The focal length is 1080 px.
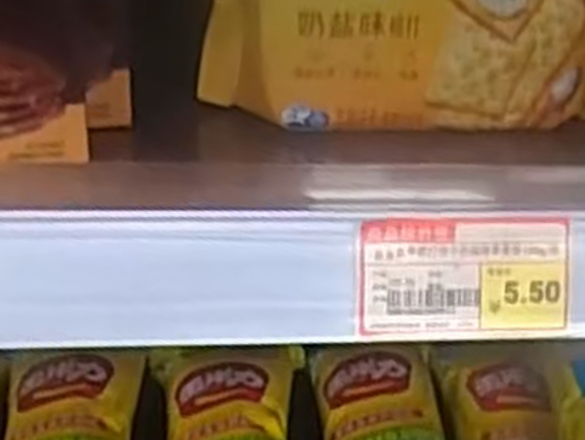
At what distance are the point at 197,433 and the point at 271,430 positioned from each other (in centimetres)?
3.5

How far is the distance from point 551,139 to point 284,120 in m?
0.11

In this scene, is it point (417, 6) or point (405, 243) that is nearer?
point (405, 243)

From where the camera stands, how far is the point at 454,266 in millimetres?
351

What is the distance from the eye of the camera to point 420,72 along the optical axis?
413 millimetres

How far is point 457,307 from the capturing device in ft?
1.15

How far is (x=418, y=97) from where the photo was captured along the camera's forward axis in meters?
0.42

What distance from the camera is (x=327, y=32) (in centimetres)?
40.2

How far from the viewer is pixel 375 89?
41.4cm

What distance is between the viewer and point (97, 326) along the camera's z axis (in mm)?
355

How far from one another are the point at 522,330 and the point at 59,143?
0.17 m

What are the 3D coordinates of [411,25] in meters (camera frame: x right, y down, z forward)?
(0.044, -0.072, 0.404)

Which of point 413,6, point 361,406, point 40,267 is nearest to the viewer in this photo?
point 40,267

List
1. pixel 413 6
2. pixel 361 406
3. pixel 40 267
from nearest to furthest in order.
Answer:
pixel 40 267 < pixel 413 6 < pixel 361 406

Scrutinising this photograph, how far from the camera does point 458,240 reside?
1.151ft

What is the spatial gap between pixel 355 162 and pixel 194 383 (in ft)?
0.55

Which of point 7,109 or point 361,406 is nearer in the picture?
point 7,109

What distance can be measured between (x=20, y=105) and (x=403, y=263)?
135 mm

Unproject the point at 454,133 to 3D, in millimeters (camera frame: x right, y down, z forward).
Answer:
(65, -35, 432)

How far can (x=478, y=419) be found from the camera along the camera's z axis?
1.718 feet

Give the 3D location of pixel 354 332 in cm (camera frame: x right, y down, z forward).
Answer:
(2.0, 3.6, 34.9)

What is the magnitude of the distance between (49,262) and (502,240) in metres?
0.14

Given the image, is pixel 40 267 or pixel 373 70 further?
pixel 373 70
